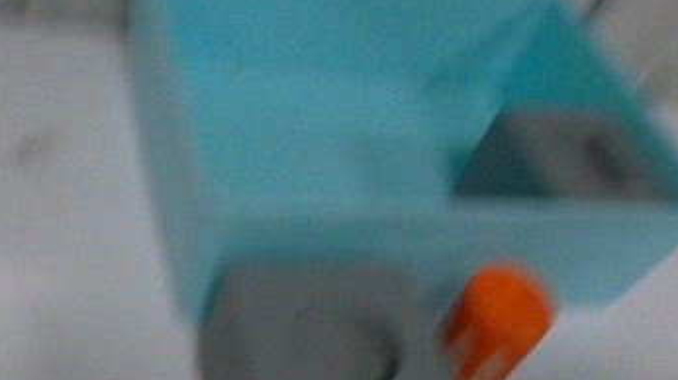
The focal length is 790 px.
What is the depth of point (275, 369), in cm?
32.2
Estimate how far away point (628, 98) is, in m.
0.520
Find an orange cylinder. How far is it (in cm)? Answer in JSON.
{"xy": [500, 316], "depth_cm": 36.7}
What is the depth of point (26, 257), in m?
0.418
